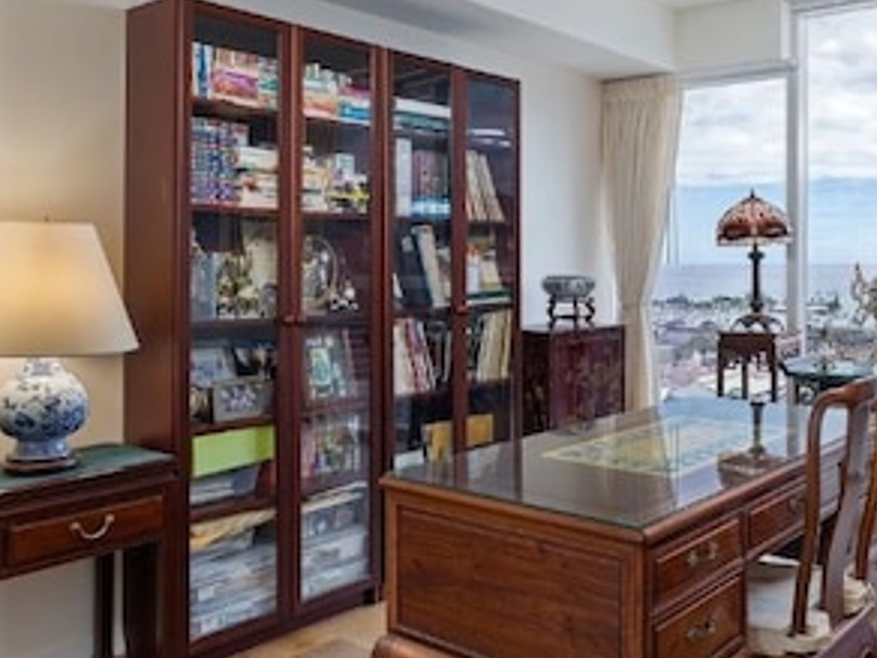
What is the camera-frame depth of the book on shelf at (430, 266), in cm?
372.7
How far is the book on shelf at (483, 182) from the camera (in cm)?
394.7
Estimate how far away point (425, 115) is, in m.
3.639
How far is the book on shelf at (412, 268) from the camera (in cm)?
363.3
